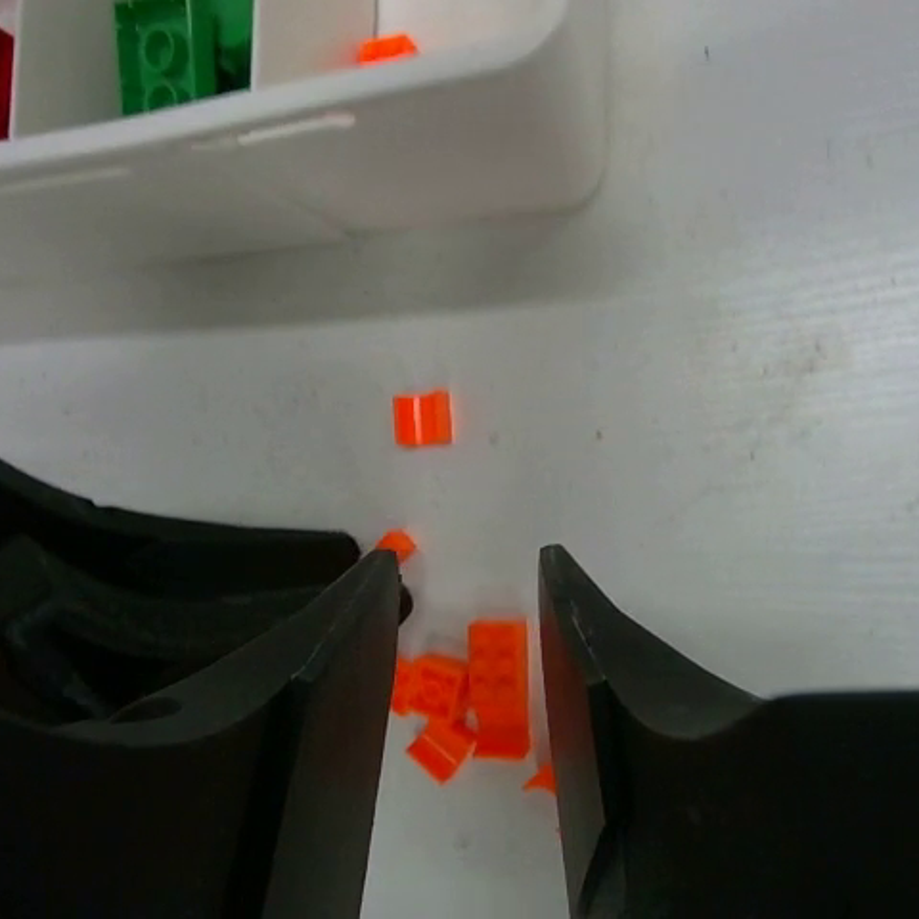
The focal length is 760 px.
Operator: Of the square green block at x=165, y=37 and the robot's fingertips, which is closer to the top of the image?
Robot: The square green block at x=165, y=37.
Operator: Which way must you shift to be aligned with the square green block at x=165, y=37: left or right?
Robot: Left.
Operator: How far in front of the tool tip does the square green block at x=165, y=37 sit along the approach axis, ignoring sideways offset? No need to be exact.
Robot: 17 centimetres.
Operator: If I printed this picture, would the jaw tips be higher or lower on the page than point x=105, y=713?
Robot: Higher.
